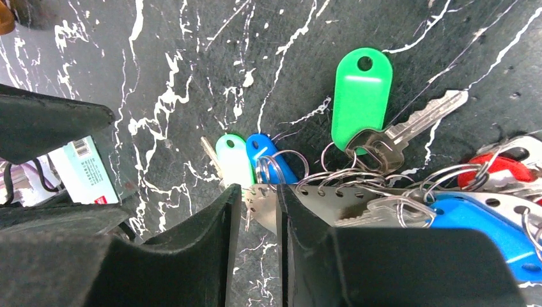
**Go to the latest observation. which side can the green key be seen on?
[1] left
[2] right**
[2] right

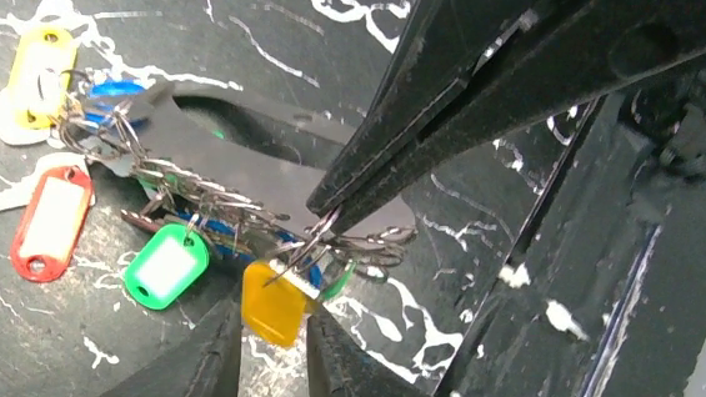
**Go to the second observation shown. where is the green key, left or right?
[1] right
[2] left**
[2] left

